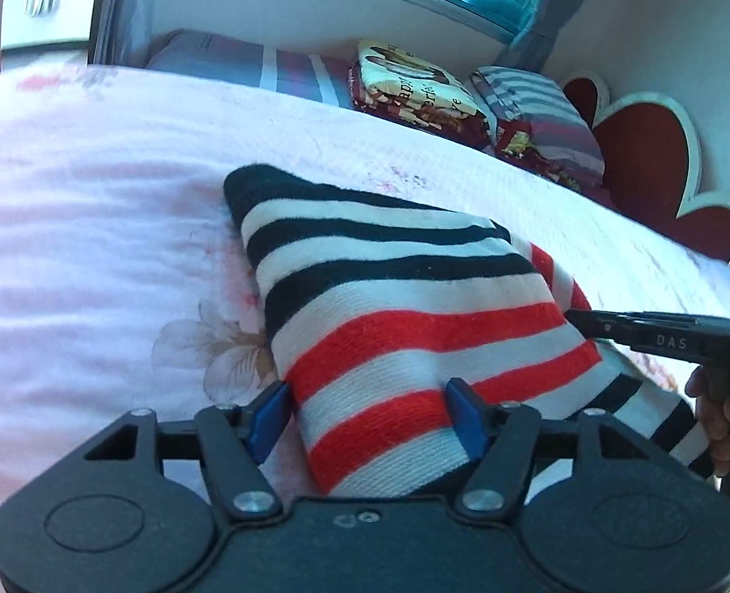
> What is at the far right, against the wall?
A dark red headboard with white trim
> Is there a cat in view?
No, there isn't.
> Estimate depth: the spot at pixel (515, 420).
3.6 inches
> What's the depth to the grey striped blanket seen at (541, 110)?
49.8 inches
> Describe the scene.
A striped knitted cloth in black, white and red lies on a bed with a pale pink floral sheet, with a black gripper in front of it and another black device held by a hand at the right. Folded bedding is lined up along the far side of the bed. A dark red headboard with white heart-shaped trim stands at the upper right, and part of a curtained window is at the top.
